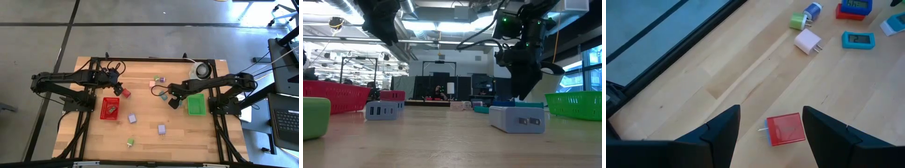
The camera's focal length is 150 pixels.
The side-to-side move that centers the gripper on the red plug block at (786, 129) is 3.7cm right.
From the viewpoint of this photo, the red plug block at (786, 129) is 24.3cm away.
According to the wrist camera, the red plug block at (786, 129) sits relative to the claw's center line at 9.4cm down.
